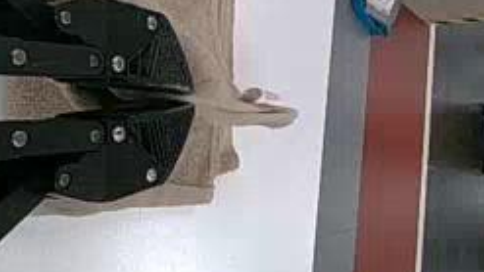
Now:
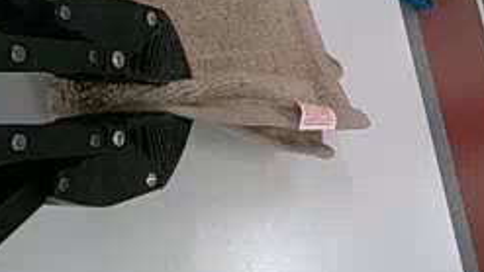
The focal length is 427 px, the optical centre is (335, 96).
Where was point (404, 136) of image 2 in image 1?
[295, 216]
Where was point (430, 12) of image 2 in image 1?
[382, 40]
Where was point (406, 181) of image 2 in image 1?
[285, 253]
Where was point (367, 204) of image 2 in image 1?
out of view
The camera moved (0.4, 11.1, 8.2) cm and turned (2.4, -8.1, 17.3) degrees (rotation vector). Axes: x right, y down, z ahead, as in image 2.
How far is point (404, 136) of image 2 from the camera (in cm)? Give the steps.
Match in image 1: (295, 216)
Lens distortion: small
Without the rotation = (295, 216) rotated by (-2.4, 8.1, -17.3) degrees = (395, 233)
Disparity in y = 233 − 136 = 97 px
Pixels from centre = 233 − 96 = 137 px
Depth = (focal length × move down − pixels from centre × move ahead) / disparity = (427 × 11.1 − 137 × 8.2) / 97 = (4739.7 − 1123.4) / 97 = 3616.3 / 97 = 37.3 cm
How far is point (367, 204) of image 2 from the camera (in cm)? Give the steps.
Match in image 1: out of view, so can't triangulate
Depth ≈ 31.0 cm
